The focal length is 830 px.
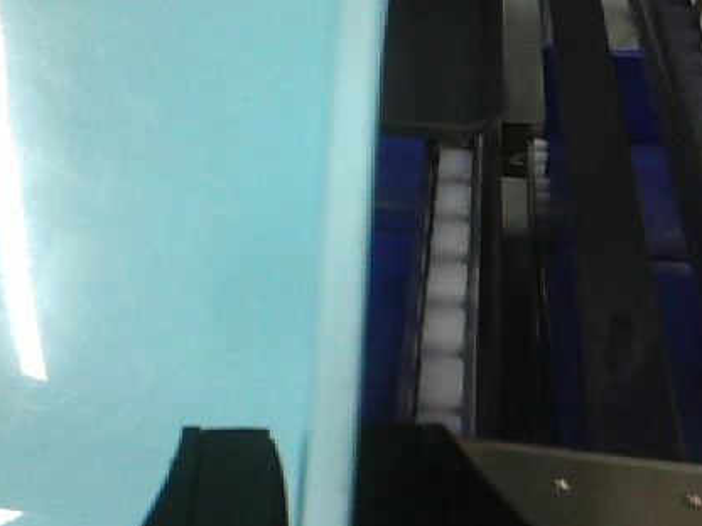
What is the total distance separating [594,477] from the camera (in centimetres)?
37.5

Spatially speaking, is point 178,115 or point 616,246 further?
point 616,246

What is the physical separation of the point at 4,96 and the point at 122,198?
0.118 feet

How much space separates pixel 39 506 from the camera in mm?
195

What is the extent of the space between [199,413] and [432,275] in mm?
333

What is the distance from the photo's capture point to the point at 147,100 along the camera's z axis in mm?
197

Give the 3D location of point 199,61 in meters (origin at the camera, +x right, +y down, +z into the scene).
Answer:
(-0.036, -0.049, 0.199)

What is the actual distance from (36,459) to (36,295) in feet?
0.126

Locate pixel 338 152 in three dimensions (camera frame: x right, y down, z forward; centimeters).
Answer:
(-0.2, -1.4, 10.2)

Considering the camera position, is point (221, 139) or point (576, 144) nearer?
point (221, 139)

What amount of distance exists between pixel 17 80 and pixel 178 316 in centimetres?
6.7

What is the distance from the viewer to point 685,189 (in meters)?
0.576

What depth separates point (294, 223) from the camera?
0.204m

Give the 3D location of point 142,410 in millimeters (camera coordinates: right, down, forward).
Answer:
(-49, 35, 194)

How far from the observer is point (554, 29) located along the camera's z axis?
67.4cm

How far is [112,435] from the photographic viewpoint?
0.194 m

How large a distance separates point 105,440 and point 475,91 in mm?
479

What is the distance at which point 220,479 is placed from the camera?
97 mm

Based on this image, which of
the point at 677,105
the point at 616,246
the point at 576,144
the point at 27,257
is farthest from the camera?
the point at 677,105

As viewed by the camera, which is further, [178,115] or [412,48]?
[412,48]

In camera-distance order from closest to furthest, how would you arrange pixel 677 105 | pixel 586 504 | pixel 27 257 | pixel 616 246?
pixel 27 257, pixel 586 504, pixel 616 246, pixel 677 105

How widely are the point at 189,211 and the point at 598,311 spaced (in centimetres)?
30.8

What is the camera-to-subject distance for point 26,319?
7.60 inches
